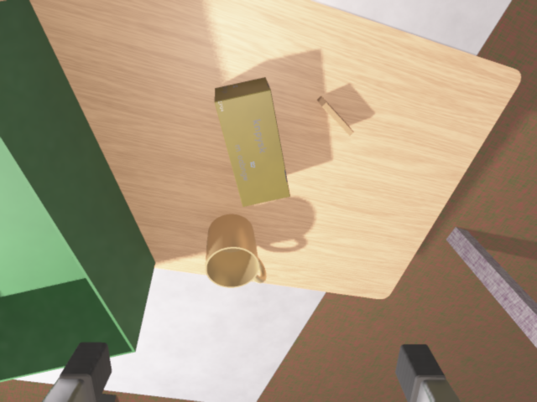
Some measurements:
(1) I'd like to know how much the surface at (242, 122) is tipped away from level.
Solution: Roughly 0 deg.
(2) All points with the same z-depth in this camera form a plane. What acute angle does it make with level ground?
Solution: Roughly 32 deg.
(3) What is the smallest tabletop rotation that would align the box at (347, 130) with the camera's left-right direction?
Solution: Roughly 45 deg.
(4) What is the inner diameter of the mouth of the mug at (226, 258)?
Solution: Roughly 6.8 centimetres.
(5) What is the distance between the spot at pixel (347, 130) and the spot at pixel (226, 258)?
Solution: Roughly 26.0 centimetres.
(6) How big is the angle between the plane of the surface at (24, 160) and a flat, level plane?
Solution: Roughly 90 deg.
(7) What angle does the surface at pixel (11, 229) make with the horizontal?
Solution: Roughly 0 deg.
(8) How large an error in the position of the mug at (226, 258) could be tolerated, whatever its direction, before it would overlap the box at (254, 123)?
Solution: Roughly 4.8 centimetres.
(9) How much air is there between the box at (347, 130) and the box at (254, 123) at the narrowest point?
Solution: Roughly 5.9 centimetres.
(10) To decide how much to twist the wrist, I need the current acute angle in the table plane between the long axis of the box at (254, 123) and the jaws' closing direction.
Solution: Roughly 78 deg.
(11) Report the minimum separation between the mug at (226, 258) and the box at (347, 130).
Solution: Roughly 19.0 centimetres.
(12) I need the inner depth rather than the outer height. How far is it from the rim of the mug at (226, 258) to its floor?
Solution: Roughly 7.4 centimetres.
